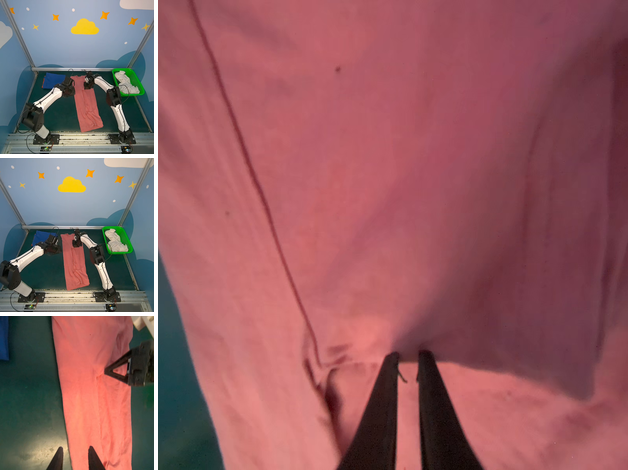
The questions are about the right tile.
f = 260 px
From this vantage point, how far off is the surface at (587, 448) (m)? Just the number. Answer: 0.084
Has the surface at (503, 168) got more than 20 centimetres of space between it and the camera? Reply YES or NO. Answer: NO
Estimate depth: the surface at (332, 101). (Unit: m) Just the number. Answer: 0.078
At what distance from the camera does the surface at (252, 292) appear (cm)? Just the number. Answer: 11.3
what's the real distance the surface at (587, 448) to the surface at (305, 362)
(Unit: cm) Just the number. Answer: 10.5
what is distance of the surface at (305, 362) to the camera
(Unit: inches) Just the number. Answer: 4.6
